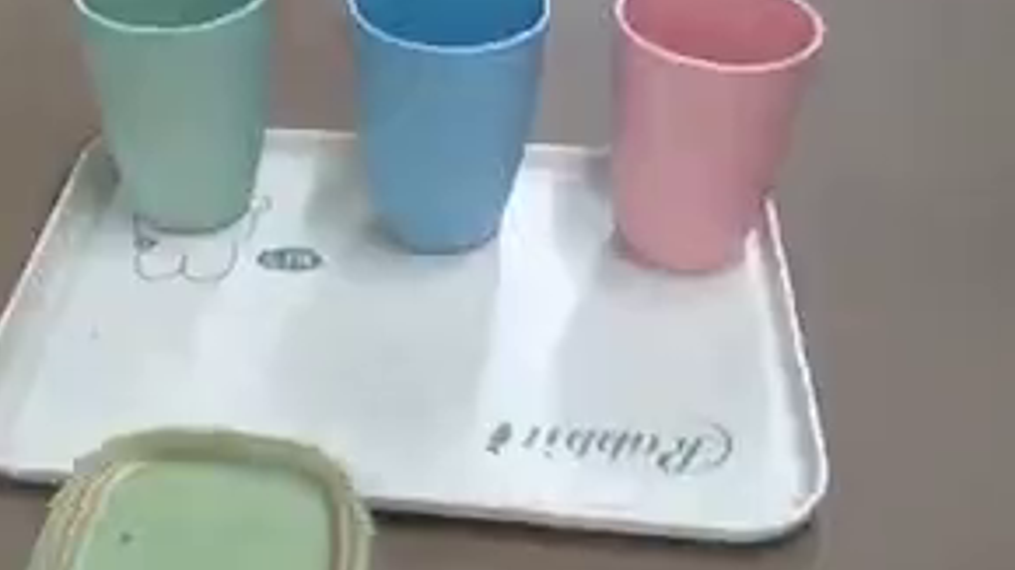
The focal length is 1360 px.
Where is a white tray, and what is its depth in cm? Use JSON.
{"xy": [540, 379], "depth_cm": 51.1}
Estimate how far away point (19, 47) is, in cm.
71.7
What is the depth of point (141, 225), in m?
0.588
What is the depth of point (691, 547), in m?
0.448
